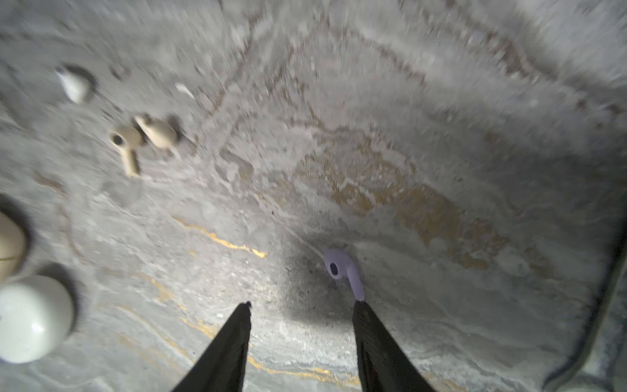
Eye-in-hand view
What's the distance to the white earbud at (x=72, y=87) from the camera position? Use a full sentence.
Relative to the camera, the white earbud at (x=72, y=87) sits at a depth of 14.4 centimeters.
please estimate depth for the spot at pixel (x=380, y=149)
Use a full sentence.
The distance between the lens and the spot at pixel (x=380, y=149) is 12.9 centimeters.
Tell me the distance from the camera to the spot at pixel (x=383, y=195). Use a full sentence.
The estimated depth of the spot at pixel (x=383, y=195) from the camera is 12.9 centimeters.
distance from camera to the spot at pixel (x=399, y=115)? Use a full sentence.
From the viewpoint of this photo, the spot at pixel (x=399, y=115) is 12.9 centimeters away.
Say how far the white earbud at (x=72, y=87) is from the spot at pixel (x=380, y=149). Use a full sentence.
The spot at pixel (x=380, y=149) lies at a distance from the white earbud at (x=72, y=87) of about 20.2 centimeters.
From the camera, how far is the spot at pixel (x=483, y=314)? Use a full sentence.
The camera sees the spot at pixel (x=483, y=314) at a depth of 12.1 centimeters.
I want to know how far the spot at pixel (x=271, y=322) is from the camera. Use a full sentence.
In camera coordinates, the spot at pixel (x=271, y=322) has a depth of 13.5 centimeters.
